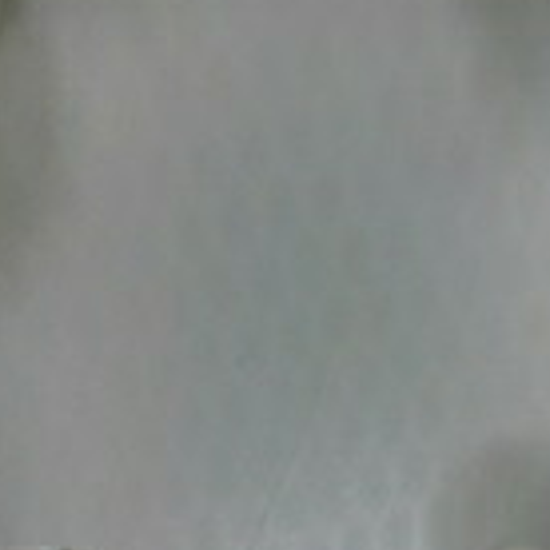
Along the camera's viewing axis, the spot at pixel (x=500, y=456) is 0.147 m out.
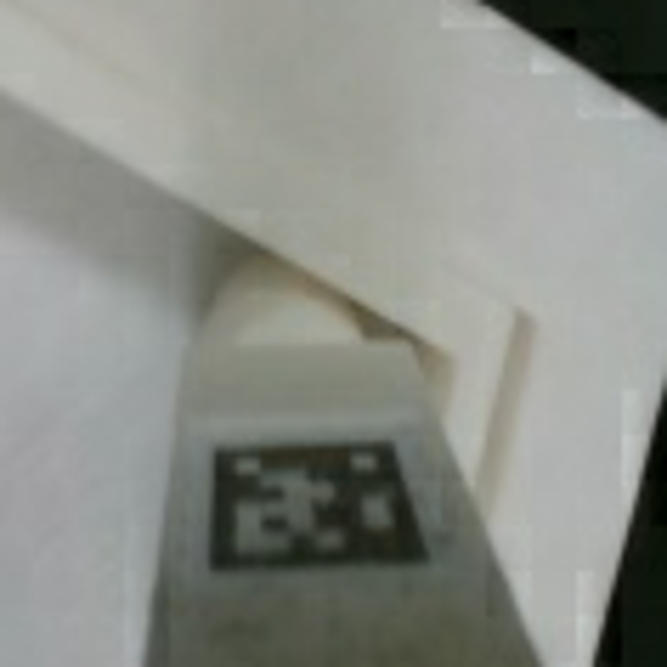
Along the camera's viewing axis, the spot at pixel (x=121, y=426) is 0.155 m out.
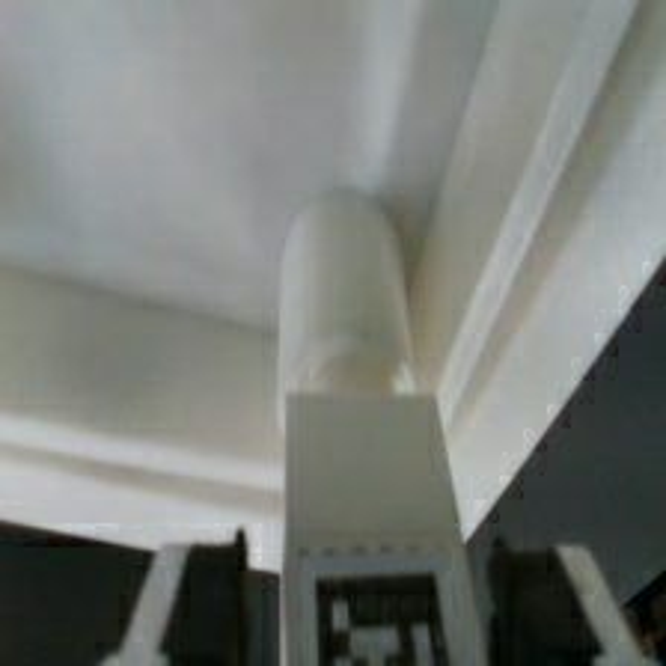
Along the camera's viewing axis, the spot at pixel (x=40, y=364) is 0.115 m out.
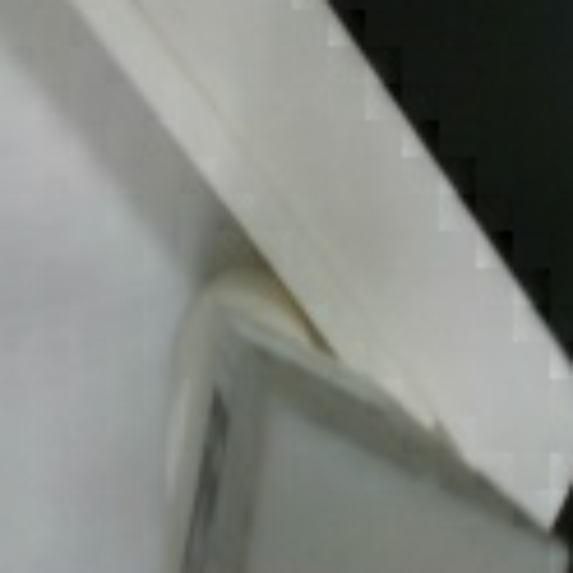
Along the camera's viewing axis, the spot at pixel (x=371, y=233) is 0.136 m out.
